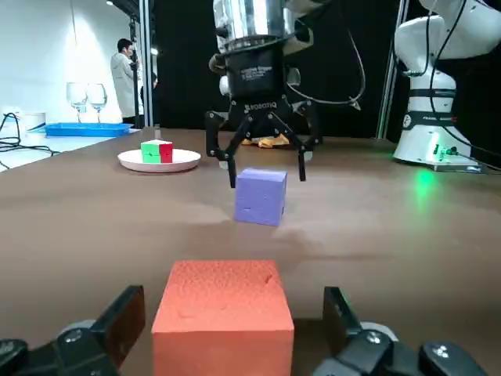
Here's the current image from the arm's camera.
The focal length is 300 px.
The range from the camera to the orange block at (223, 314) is 0.137 metres.
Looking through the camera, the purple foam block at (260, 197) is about 0.390 metres away.
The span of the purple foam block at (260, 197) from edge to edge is 0.065 metres.
